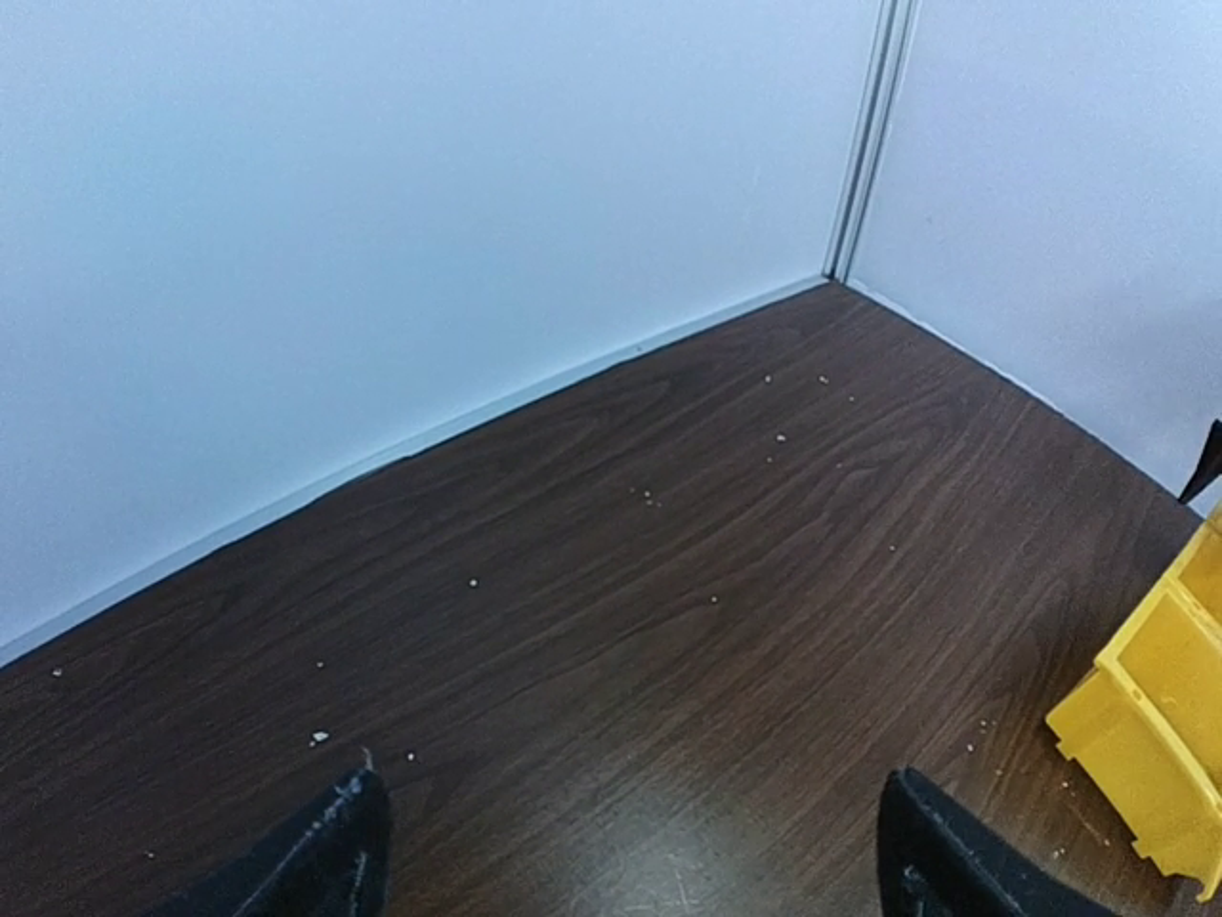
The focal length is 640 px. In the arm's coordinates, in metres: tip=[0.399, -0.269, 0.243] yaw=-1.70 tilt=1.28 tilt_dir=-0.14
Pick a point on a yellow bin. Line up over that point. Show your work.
Yellow bin: pixel (1138, 725)
Spot straight below the gripper: below the picture
Error right in the picture ~ 0.301 m
Error up in the picture ~ 0.077 m
Picture right, in the arm's axes = (cos(yaw), sin(yaw)) = (cos(-1.70), sin(-1.70)) = (-0.129, -0.992)
Picture up, in the arm's axes = (-sin(yaw), cos(yaw)) = (0.992, -0.129)
Move = error right * picture right + error up * picture up = 0.301 * (-0.129, -0.992) + 0.077 * (0.992, -0.129) = (0.038, -0.309) m
New position = tip + move = (0.399, -0.269) + (0.038, -0.309) = (0.437, -0.578) m
Length of the move = sqrt(0.038**2 + (-0.309)**2) = 0.311 m
Lined up to begin with (within 0.02 m)? 0.311 >= 0.02, so no
